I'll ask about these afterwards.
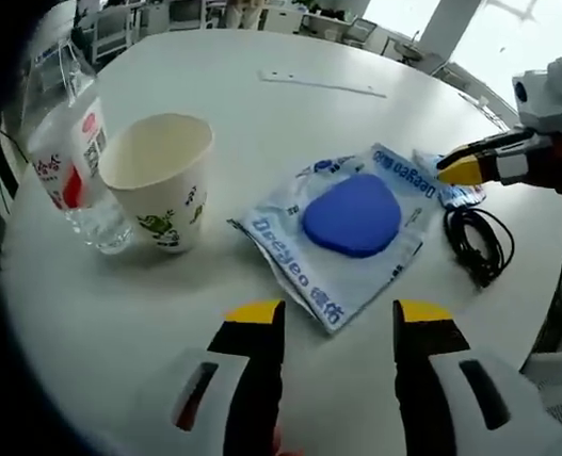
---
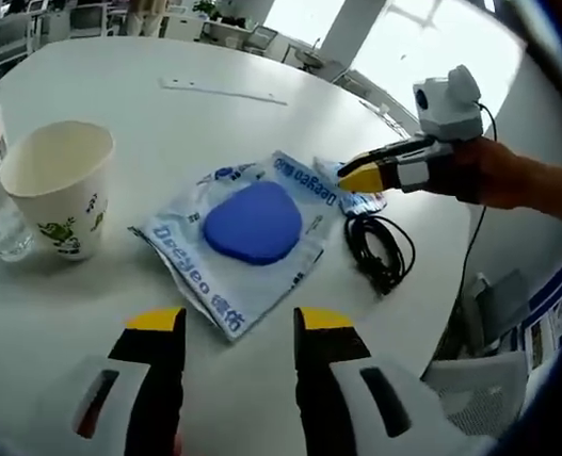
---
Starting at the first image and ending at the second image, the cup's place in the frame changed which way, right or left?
left

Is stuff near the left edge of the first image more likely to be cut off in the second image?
yes

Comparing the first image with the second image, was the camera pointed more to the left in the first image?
yes

